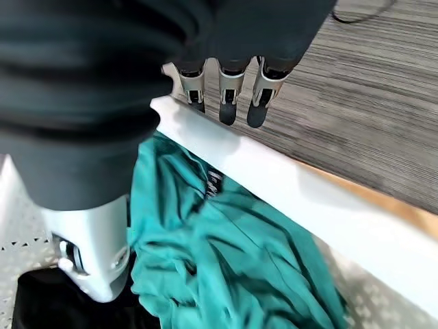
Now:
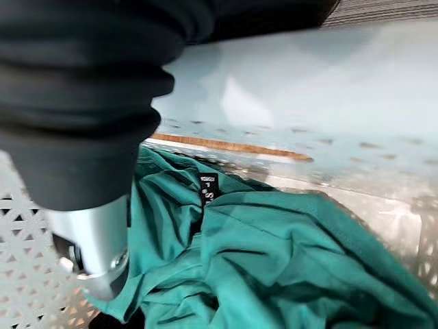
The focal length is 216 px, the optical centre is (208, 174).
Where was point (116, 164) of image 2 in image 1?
on the gripper
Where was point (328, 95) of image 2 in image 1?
[266, 185]
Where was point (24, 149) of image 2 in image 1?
on the gripper
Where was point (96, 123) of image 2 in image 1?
on the gripper
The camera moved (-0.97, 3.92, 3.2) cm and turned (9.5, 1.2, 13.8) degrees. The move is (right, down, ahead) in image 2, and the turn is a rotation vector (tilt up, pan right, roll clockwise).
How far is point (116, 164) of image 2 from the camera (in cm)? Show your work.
In image 1: it moves with the camera, so can't triangulate
Estimated depth ≈ 7.2 cm
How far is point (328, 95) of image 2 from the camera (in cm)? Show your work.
In image 1: (266, 185)
Lens distortion: small
With the camera's turn undone = (266, 185) rotated by (-9.5, -1.2, -13.8) degrees = (267, 207)
Disparity in y = 207 − 95 = 112 px
Pixels from centre = 207 − 174 = 33 px
Depth = (focal length × move down − pixels from centre × move ahead) / disparity = (216 × 3.92 − 33 × 3.2) / 112 = (846.72 − 105.6) / 112 = 741.12 / 112 = 6.6 cm
